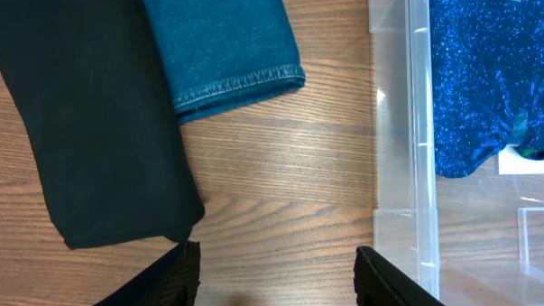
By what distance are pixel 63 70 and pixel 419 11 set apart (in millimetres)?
282

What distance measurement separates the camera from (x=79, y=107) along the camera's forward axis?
0.25 meters

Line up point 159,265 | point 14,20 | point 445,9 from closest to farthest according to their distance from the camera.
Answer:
point 159,265, point 14,20, point 445,9

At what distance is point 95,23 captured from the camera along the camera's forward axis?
0.23 meters

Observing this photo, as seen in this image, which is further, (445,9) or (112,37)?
(445,9)

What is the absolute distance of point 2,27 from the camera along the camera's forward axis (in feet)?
0.77

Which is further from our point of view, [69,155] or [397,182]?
[397,182]

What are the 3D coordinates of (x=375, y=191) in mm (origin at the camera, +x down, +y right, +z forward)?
(43, 116, 326)

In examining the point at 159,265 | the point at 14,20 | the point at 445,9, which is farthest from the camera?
the point at 445,9

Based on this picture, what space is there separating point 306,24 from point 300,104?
0.303 feet

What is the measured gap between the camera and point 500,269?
32.6 cm

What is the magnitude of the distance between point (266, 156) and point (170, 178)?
0.10m

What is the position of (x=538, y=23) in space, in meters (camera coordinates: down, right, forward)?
(-0.137, 0.282, 0.303)

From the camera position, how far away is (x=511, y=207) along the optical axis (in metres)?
0.33

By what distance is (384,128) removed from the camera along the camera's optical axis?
330 mm

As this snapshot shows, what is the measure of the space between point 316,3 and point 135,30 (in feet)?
0.66

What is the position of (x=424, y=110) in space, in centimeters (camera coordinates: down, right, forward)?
(-2.9, 10.6, 20.0)

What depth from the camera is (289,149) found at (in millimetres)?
325

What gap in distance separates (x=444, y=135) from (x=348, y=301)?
0.21 metres

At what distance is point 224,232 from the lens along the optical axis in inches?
12.51

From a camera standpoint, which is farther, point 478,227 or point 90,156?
point 478,227

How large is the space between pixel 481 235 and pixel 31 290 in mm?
494

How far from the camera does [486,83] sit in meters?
0.30
